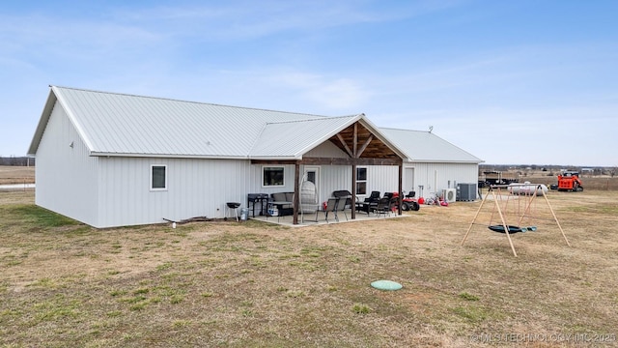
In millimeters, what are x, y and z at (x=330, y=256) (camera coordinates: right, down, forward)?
(476, 1809, 9172)

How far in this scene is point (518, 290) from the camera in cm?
687

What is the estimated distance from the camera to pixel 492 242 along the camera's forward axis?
11125mm

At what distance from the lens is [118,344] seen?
15.0ft

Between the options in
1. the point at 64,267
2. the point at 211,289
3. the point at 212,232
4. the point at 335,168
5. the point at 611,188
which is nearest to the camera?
the point at 211,289

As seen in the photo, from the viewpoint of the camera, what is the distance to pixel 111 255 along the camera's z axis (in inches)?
356

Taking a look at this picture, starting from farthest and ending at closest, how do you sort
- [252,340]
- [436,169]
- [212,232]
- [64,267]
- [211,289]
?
1. [436,169]
2. [212,232]
3. [64,267]
4. [211,289]
5. [252,340]

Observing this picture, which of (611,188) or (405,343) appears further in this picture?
(611,188)

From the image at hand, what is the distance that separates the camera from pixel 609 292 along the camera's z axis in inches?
269

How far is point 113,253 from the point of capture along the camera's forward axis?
30.3 ft

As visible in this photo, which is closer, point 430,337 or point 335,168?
point 430,337

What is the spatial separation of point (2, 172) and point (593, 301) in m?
61.6

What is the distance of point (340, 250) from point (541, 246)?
519 centimetres

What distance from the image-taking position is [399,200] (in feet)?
55.1

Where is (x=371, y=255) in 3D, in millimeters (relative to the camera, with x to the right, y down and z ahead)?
(1389, 1820, 9336)

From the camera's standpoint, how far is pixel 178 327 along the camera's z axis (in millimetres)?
5082

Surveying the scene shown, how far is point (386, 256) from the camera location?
30.4ft

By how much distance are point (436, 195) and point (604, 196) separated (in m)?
13.9

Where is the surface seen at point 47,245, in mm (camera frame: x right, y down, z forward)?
(-6314, 1716, 10117)

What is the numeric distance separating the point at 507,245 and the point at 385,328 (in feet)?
22.8

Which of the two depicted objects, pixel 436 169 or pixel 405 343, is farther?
pixel 436 169

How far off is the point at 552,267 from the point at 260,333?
6564 millimetres

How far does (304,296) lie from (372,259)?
2.93 m
